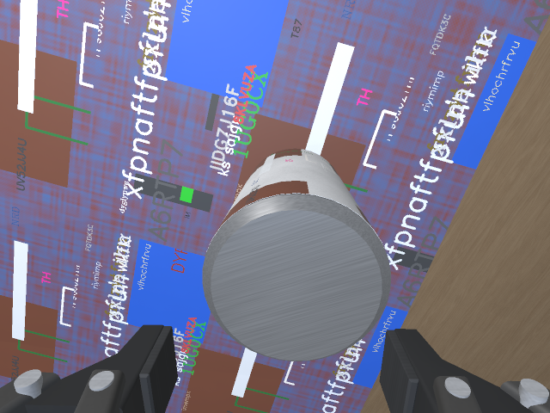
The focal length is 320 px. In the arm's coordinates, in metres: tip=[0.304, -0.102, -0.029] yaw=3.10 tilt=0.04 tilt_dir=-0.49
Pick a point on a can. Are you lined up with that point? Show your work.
Can: pixel (296, 262)
Where the gripper would land: (281, 302)
Offset right in the image ~ 0.004 m
Offset up in the image ~ 0.015 m
Image right, in the arm's axes = (cos(yaw), sin(yaw)) = (cos(3.10), sin(3.10)) = (-0.999, 0.042)
Image up, in the arm's axes = (-sin(yaw), cos(yaw)) = (-0.042, -0.999)
Move = offset right * image right + offset up * image up = 0.004 * (-0.999, 0.042) + 0.015 * (-0.042, -0.999) = (-0.005, -0.015) m
New position = tip + move = (0.304, -0.102) + (-0.005, -0.015) = (0.299, -0.117) m
Distance to move = sqrt((-0.005)**2 + (-0.015)**2) = 0.016 m
Lined up (within 0.02 m)? 0.016 < 0.02, so yes
